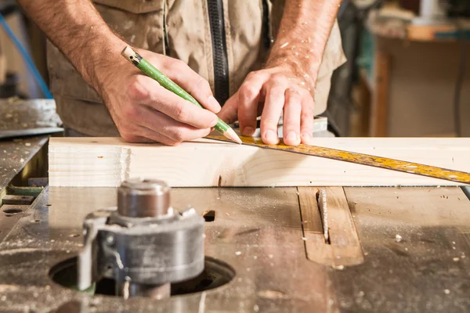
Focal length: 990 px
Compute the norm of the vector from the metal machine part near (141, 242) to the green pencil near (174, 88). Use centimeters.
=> 30 cm
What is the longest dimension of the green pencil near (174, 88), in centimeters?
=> 16 cm
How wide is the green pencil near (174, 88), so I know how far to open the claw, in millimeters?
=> 9 mm
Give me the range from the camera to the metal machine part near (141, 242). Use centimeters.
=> 85 cm
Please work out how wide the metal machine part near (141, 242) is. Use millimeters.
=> 111 mm
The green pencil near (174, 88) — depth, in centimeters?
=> 110 cm
